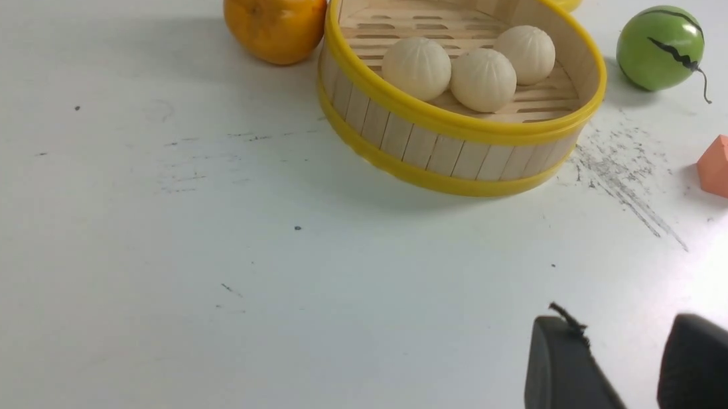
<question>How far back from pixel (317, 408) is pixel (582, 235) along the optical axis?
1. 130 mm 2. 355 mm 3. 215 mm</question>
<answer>1</answer>
